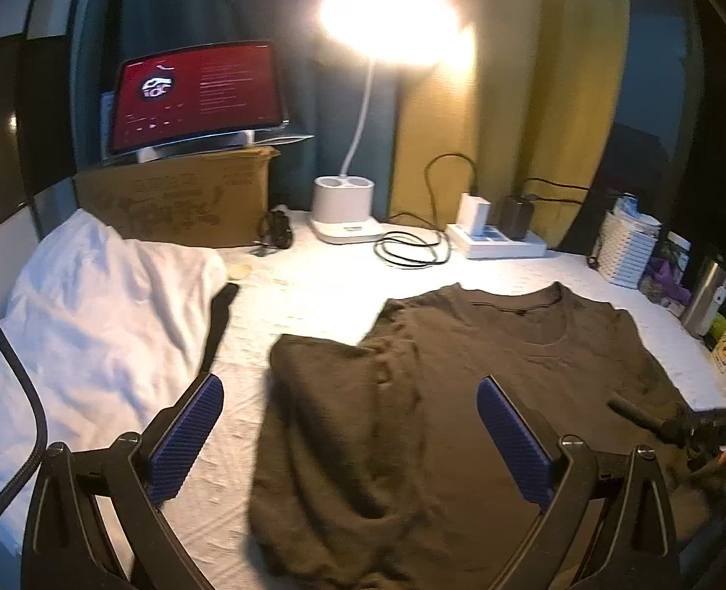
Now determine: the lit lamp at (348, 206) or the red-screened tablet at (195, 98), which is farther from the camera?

the lit lamp

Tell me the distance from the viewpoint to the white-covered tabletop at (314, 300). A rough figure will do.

~31 centimeters

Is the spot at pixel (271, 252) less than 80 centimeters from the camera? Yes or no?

yes

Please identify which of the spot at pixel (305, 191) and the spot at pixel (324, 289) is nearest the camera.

the spot at pixel (324, 289)

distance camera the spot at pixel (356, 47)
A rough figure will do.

~30 centimeters

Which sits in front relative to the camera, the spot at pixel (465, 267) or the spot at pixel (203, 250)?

the spot at pixel (203, 250)

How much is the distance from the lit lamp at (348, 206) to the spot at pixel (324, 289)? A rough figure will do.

~17 centimeters

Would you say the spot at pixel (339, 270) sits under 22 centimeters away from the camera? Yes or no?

no

